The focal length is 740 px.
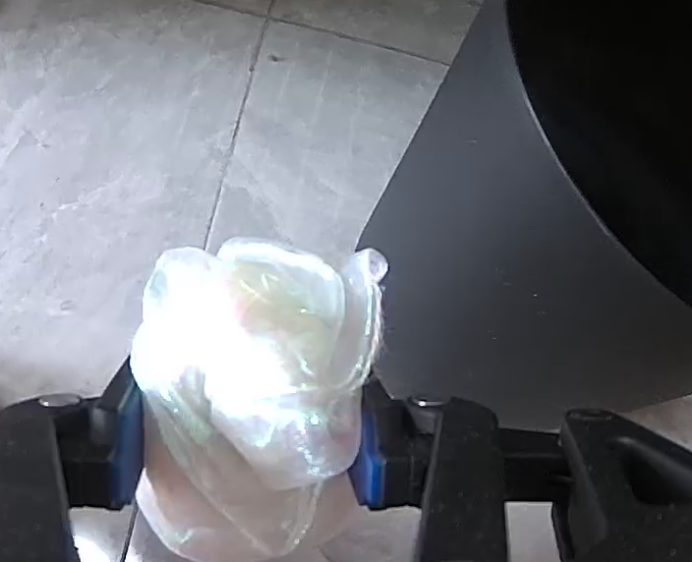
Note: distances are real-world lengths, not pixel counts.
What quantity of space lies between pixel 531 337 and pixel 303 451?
7.65 inches

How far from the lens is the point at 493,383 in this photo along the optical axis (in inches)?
13.92

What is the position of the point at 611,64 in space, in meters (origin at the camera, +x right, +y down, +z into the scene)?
(0.160, -0.122, 0.401)

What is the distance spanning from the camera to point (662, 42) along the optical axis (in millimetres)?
372

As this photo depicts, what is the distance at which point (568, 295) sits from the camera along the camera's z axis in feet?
0.822

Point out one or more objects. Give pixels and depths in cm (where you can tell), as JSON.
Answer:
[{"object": "black trash bin", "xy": [566, 240], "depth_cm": 23.0}, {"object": "crumpled clear plastic bag", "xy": [257, 377]}]

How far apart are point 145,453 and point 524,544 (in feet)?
1.321

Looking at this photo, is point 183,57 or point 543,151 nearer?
point 543,151

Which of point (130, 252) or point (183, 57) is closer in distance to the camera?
point (130, 252)

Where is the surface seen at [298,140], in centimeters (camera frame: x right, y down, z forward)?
(-3.3, -10.0, 51.6)

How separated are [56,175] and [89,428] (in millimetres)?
410

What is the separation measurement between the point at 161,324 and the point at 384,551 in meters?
0.364

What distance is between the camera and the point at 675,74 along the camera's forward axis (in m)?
0.386

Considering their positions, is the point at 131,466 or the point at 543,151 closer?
the point at 131,466

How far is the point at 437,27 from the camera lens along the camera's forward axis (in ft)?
1.899

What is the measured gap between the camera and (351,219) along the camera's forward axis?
0.506 metres

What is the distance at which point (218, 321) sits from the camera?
12.2cm

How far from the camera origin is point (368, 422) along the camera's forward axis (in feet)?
0.371
